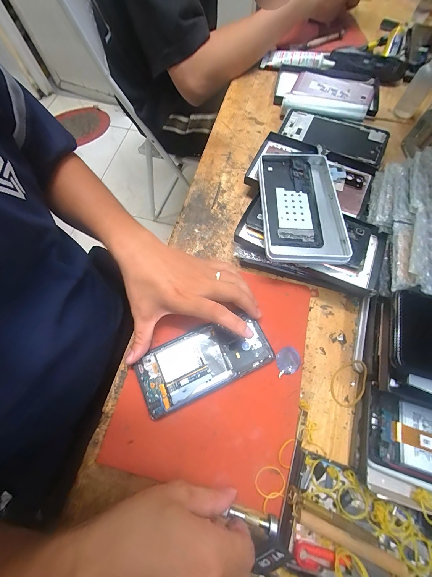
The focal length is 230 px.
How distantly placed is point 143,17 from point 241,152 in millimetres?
278

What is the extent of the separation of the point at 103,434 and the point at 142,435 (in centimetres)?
4.6

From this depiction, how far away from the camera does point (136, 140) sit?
131.9cm

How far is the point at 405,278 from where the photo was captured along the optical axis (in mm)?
244

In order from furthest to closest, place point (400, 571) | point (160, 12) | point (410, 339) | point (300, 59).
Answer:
point (300, 59), point (160, 12), point (410, 339), point (400, 571)

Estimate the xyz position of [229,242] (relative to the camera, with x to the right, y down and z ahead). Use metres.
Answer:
(0.020, -0.069, 0.348)

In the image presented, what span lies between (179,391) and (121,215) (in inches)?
9.23

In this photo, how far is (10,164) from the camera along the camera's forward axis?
217mm

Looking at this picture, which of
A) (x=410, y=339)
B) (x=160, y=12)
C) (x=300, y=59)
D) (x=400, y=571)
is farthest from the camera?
(x=300, y=59)

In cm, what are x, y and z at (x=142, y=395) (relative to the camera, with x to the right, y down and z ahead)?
(-8.5, 12.5, 27.3)

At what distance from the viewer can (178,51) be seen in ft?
1.338

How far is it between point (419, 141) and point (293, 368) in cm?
41.4

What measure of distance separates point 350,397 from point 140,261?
0.293 meters

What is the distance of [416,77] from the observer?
376 mm

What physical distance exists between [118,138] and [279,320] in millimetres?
1507

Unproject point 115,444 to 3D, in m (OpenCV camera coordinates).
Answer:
(-0.112, 0.172, 0.259)

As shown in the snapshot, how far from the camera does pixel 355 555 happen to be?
215 millimetres

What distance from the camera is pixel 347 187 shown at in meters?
0.345

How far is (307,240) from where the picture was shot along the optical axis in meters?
0.294

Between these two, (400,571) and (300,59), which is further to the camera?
(300,59)

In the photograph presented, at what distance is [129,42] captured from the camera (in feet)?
1.617

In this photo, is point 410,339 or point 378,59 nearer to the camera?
point 410,339

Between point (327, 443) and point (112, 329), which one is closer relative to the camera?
point (327, 443)
